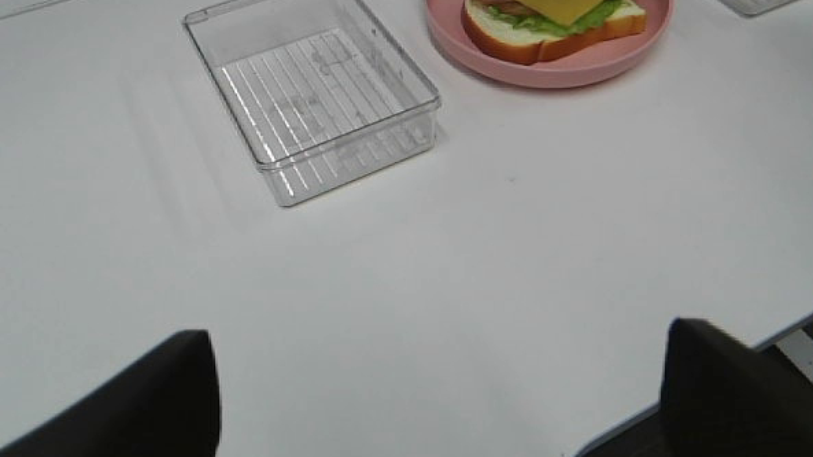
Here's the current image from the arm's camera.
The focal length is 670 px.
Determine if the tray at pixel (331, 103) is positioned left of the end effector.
Yes
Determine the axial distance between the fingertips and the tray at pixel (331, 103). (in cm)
42.4 cm
